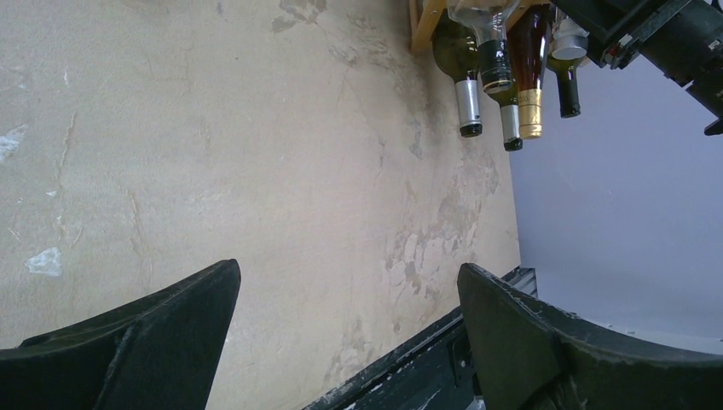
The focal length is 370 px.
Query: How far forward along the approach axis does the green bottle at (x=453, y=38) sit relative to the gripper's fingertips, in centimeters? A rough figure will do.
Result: 37 cm
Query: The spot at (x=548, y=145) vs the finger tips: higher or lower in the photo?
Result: higher
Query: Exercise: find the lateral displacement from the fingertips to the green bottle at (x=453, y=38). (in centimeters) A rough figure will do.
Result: right: 11 cm
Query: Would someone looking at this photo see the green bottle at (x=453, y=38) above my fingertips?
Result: yes
